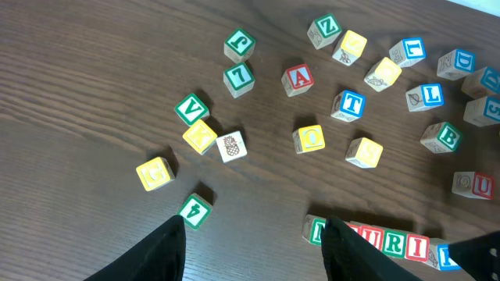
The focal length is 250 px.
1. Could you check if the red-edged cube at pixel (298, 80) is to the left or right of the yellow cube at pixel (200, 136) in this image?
right
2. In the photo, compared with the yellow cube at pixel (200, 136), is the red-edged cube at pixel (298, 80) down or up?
up
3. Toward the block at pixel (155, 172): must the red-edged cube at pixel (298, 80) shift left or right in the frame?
left
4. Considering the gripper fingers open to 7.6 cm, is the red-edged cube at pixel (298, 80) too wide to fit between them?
no
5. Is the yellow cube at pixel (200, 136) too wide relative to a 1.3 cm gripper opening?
yes
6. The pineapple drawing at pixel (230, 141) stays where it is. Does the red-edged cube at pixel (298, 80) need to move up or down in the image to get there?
down
